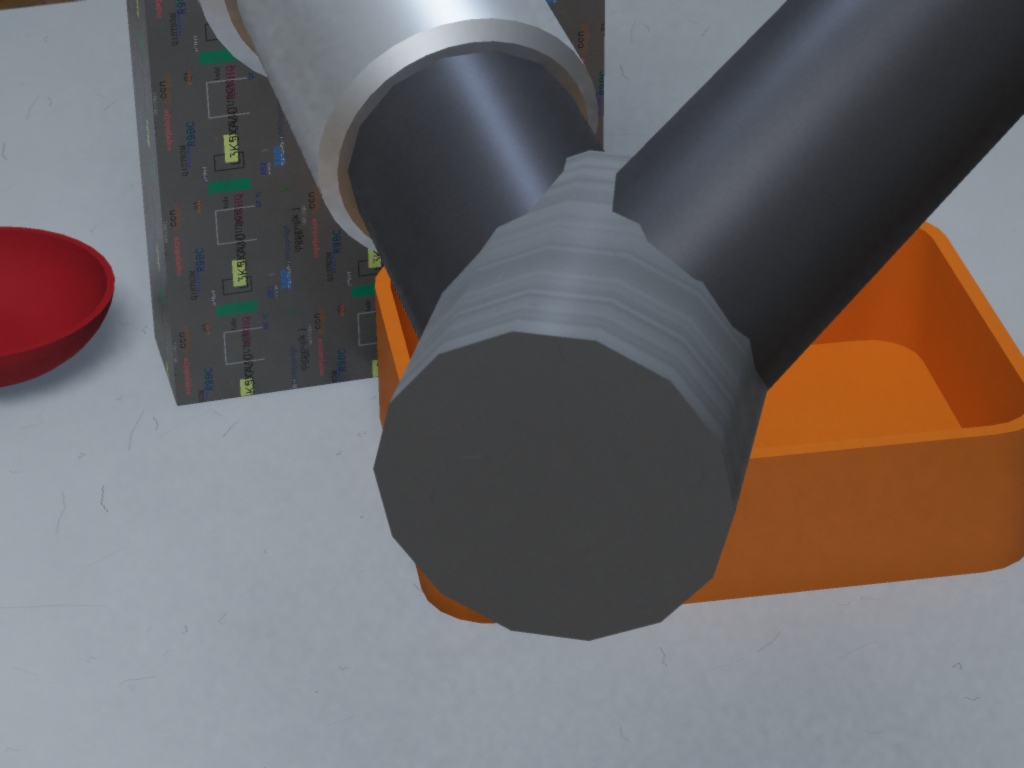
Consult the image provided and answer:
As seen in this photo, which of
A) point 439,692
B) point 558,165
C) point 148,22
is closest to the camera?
point 558,165

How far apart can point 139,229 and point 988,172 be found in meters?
0.375

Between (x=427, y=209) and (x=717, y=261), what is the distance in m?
0.057

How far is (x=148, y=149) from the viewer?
3.412 ft

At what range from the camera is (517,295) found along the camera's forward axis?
1.449ft

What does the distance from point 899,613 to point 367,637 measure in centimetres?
18.2

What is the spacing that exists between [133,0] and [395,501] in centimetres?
59.9

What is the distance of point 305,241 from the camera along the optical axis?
1.051 meters

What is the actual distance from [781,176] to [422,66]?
7.7 cm

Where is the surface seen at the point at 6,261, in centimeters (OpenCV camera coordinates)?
(-20.6, -5.0, 113.5)

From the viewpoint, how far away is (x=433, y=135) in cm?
49.2

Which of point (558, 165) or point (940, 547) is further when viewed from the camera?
point (940, 547)

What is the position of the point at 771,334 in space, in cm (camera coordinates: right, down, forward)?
(4.3, -0.8, 46.3)

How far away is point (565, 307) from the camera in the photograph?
0.437 m

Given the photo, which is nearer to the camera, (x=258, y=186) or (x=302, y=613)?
(x=302, y=613)

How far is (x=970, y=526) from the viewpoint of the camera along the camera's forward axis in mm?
964

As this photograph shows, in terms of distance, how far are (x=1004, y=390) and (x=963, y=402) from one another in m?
0.050

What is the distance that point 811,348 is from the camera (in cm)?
110.2

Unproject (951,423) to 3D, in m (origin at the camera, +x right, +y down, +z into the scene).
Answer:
(0.166, 0.015, 1.054)

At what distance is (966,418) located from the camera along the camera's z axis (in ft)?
3.425

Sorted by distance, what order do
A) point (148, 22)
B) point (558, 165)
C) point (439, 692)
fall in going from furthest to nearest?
point (148, 22)
point (439, 692)
point (558, 165)

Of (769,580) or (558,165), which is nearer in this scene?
(558,165)

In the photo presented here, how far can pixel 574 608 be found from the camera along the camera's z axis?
1.493 feet
